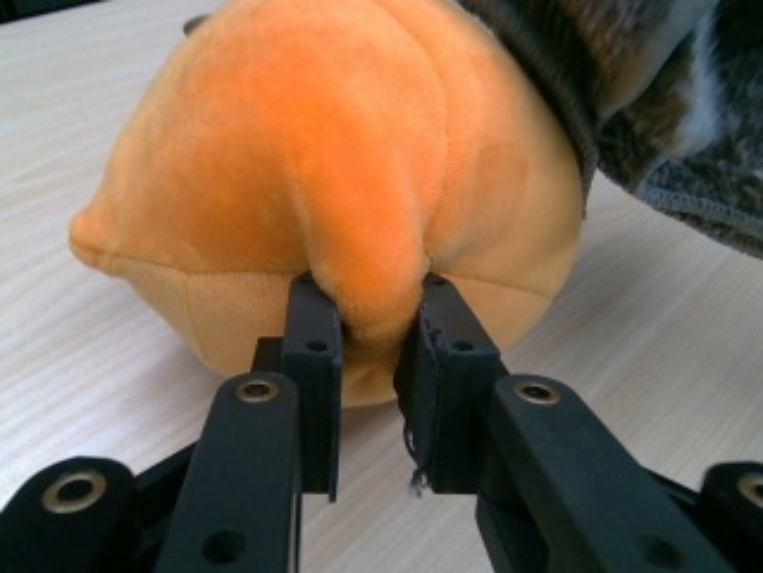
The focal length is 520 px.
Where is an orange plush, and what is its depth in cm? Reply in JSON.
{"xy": [344, 149], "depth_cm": 8.8}
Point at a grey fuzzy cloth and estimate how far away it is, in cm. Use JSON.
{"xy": [683, 82], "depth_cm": 12.8}
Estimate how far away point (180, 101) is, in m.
0.096
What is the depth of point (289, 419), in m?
0.065
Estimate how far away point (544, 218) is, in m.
0.116
